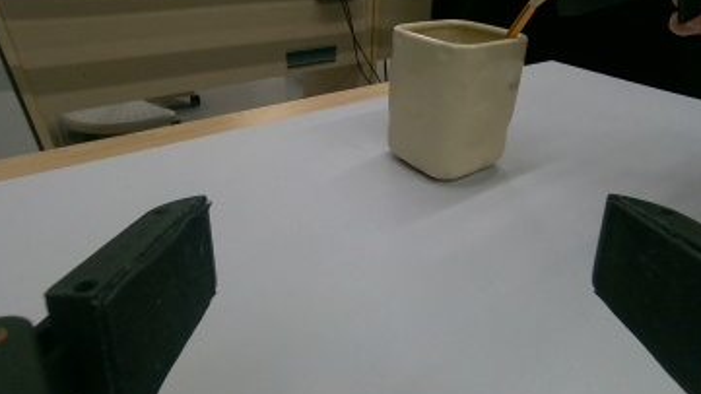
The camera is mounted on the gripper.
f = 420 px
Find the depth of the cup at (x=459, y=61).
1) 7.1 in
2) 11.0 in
2)
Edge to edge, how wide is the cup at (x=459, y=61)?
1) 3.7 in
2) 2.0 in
1)
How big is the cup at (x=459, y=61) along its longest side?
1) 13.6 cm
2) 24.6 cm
1)
